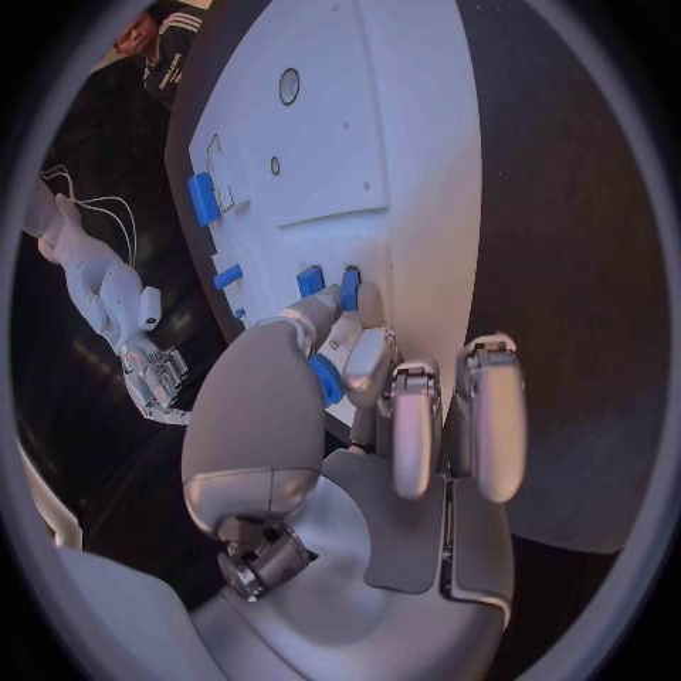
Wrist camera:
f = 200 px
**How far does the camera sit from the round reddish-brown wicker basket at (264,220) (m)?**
Not found

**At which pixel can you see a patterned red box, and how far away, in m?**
No patterned red box visible

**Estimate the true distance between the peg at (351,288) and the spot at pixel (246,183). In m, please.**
Roughly 0.151 m

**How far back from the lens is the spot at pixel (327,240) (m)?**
Roughly 0.136 m

